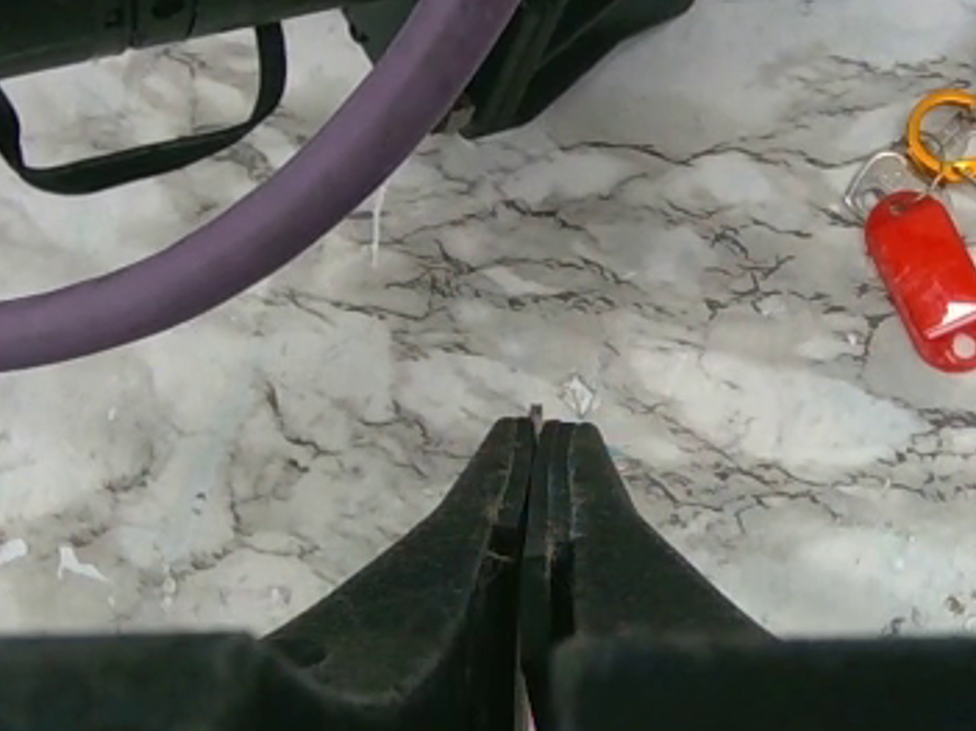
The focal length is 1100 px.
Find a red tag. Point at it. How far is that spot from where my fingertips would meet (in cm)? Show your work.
Where the fingertips would meet: pixel (541, 440), depth ≈ 14.9 cm
Red tag: pixel (924, 259), depth ≈ 27.7 cm
Forward = object depth - fingertip depth = 27.7 - 14.9 = 12.8 cm
Right of the fingertips ≈ 9.1 cm
Down from the fingertips ≈ -3.0 cm
Total distance = sqrt(forward^2 + right^2 + down^2) = sqrt(12.8^2 + 9.1^2 + (-3.0)^2) = 16.0 cm
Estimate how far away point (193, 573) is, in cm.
30.9
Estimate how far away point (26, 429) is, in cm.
33.0
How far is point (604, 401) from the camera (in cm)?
29.2
